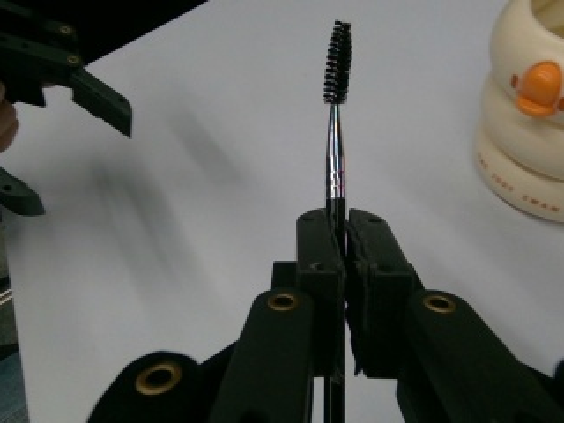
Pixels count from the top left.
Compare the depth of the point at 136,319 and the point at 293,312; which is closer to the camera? point at 293,312
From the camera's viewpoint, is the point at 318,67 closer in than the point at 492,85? No.
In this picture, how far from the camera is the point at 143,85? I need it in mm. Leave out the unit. 415
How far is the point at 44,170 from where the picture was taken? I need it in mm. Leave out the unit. 373
